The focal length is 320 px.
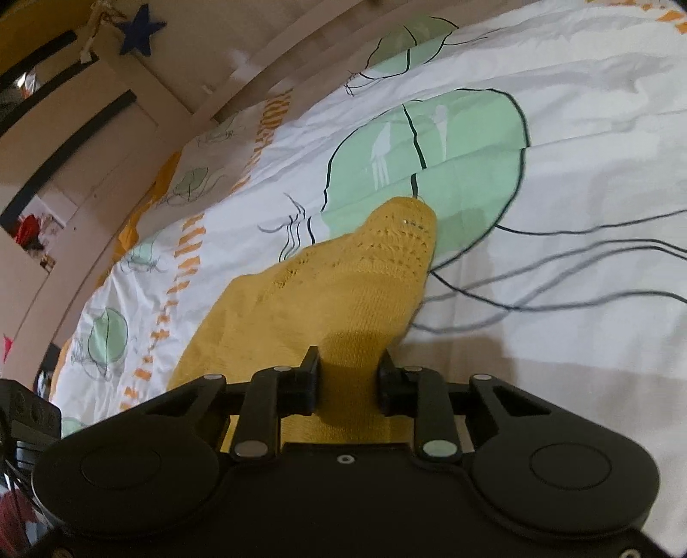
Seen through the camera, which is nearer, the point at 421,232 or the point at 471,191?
the point at 421,232

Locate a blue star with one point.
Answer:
(140, 28)

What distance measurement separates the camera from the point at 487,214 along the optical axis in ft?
0.626

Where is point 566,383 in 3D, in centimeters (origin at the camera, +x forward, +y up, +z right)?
(10.5, -4.2, 9.1)

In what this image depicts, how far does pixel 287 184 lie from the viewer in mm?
399

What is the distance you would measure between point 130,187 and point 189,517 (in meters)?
1.178

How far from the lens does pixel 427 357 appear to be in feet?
0.531

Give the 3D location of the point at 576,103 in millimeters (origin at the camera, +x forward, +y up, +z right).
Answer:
(169, 137, 176)

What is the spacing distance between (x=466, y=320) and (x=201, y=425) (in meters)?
0.137

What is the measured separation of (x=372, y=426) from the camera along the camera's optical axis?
11.2 centimetres

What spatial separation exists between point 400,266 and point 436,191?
0.368ft

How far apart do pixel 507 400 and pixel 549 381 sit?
0.053m

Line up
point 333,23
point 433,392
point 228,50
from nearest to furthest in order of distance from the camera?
point 433,392 < point 333,23 < point 228,50

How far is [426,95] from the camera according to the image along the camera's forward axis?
32.2 cm

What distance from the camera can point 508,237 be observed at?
17.2 centimetres

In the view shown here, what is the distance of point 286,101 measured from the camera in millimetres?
791

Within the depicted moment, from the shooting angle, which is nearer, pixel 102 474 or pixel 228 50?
pixel 102 474

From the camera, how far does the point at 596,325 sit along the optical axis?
10.8cm
